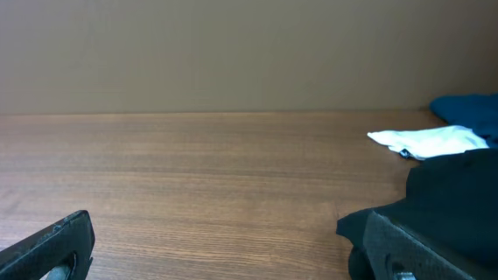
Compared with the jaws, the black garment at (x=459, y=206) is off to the right.
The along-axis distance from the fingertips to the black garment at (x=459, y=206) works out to 154 mm.
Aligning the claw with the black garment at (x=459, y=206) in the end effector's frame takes 227 mm to the right and 127 mm down.
